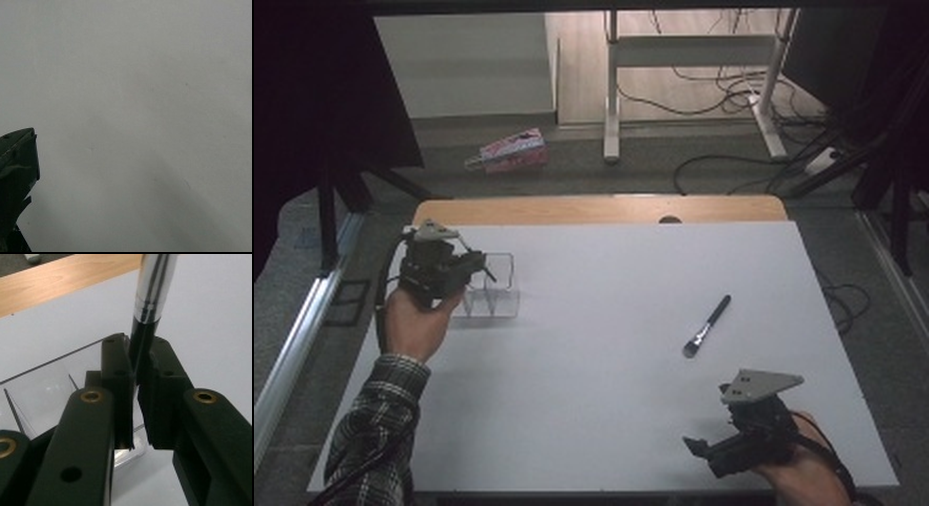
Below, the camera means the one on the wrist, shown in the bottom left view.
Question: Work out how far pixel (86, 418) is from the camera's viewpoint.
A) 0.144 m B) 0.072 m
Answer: B

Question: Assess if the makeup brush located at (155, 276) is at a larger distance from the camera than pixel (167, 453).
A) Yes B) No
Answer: B

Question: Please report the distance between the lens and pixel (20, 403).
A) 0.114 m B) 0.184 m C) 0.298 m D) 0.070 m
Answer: B

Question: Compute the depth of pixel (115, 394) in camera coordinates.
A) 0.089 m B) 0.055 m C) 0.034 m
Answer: A

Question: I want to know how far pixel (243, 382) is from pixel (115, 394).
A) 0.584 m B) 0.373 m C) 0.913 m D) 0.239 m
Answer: D

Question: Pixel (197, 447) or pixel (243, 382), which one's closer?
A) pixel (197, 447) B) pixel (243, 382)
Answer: A

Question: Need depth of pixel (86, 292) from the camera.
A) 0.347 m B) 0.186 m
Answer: A

